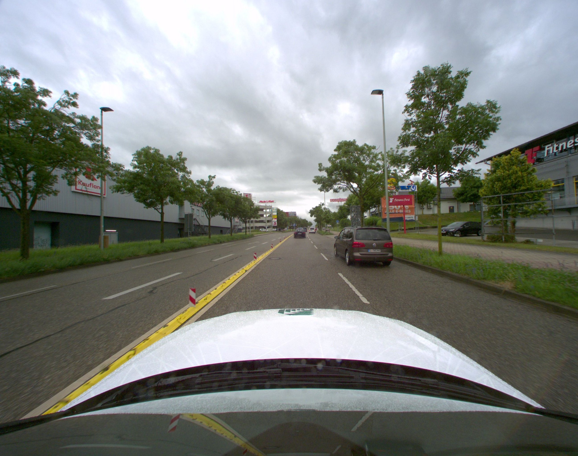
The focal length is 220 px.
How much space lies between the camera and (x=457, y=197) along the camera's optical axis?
153 feet

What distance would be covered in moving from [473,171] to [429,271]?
4.33 metres

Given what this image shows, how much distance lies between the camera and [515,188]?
13.4 metres

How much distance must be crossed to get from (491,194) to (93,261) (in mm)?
24202

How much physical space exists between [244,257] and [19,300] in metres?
7.70

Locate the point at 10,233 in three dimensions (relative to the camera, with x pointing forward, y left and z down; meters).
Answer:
(19.04, 24.88, 0.54)

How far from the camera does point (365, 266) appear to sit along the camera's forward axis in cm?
841

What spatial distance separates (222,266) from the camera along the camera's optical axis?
9.18 meters

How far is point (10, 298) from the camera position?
18.9ft

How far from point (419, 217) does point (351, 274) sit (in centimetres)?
4246

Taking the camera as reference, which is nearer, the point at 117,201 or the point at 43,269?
the point at 43,269

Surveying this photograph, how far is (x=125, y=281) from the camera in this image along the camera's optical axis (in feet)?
23.0

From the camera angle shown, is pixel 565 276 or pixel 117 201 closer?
pixel 565 276

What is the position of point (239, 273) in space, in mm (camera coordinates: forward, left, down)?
(7127, 1759, 1525)

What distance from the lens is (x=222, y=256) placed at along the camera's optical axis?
1312 cm

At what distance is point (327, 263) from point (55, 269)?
12.4 meters

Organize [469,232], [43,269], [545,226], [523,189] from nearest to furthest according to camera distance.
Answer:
1. [43,269]
2. [523,189]
3. [469,232]
4. [545,226]

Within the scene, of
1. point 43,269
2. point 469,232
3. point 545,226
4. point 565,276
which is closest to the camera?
point 565,276

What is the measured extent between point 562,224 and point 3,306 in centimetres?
3942

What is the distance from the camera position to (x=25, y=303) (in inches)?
205

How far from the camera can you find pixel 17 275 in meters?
8.61

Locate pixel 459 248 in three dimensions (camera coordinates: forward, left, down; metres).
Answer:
(12.32, -9.49, 1.20)
